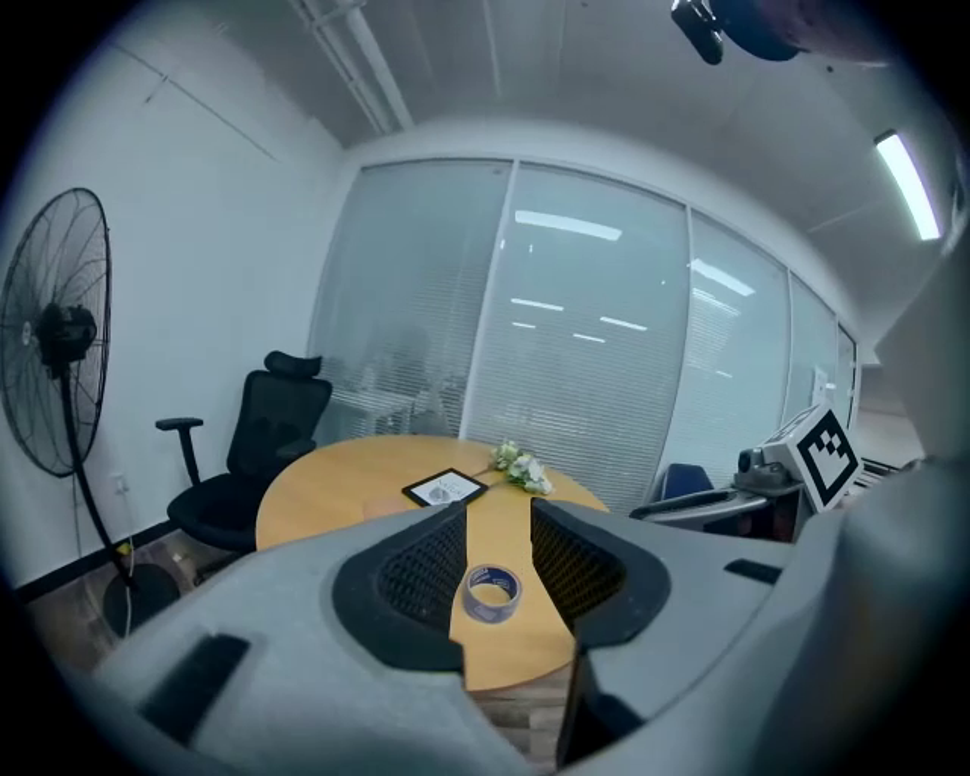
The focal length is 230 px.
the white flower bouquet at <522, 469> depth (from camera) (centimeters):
74.3
